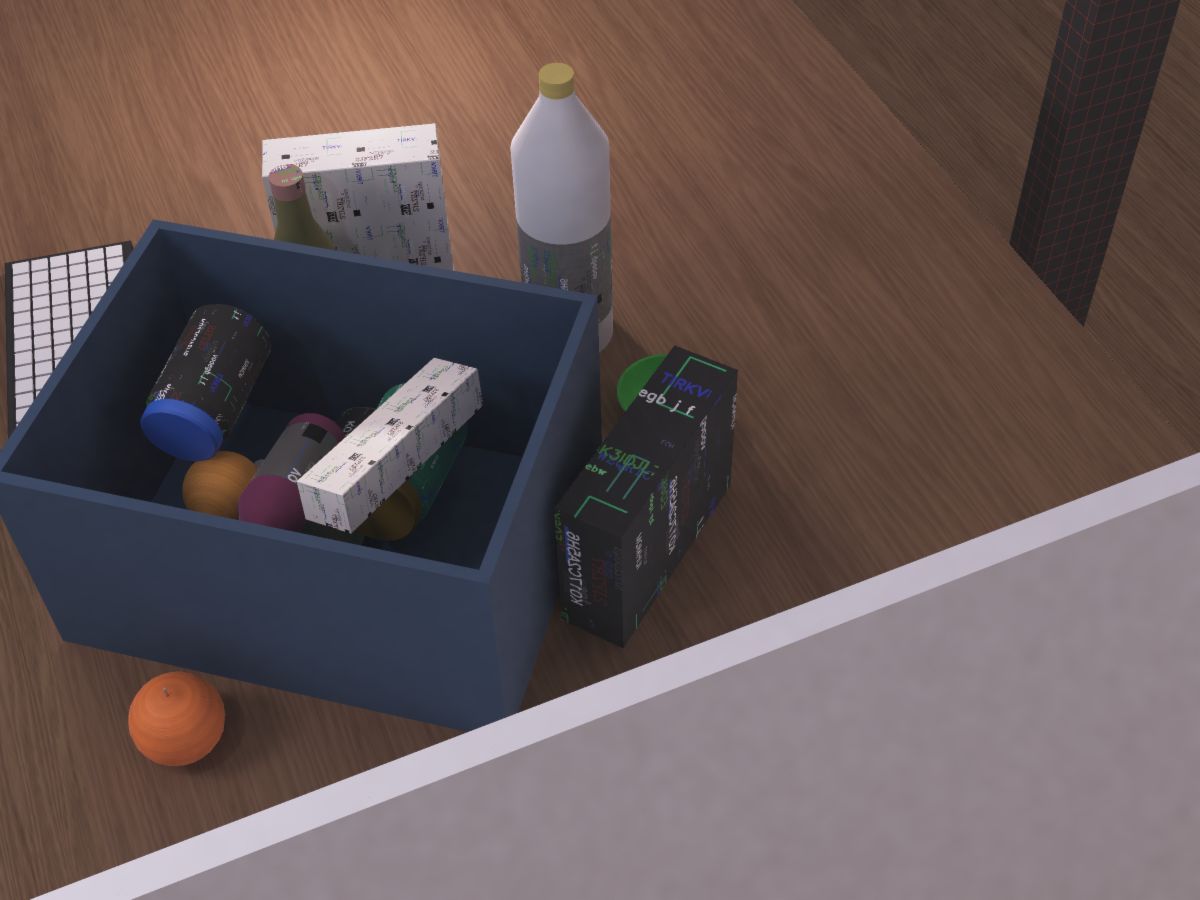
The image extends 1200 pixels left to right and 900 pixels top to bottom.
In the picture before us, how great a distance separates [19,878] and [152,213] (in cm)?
104.0

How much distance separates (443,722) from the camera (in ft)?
4.303

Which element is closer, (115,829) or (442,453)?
(115,829)

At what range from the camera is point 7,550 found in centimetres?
260.7

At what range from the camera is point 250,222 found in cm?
172.2

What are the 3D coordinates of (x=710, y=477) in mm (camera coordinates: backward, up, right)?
(-1404, -24, 97)

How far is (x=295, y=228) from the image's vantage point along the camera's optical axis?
144.2 centimetres

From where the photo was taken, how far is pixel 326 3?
6.497 feet

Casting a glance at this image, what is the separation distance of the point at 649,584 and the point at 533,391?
20.4 cm

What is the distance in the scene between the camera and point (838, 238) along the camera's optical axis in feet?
5.532

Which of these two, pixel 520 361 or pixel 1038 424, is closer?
pixel 520 361

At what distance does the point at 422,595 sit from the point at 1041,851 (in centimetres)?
53.8

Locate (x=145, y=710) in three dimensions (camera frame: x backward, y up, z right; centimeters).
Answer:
(-125.7, -20.4, -35.6)

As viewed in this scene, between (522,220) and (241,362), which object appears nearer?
(241,362)

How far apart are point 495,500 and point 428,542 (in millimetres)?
75

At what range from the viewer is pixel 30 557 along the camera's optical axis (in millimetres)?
1284

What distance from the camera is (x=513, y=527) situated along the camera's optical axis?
1.183 m

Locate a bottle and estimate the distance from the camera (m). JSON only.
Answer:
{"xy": [564, 195], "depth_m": 1.417}
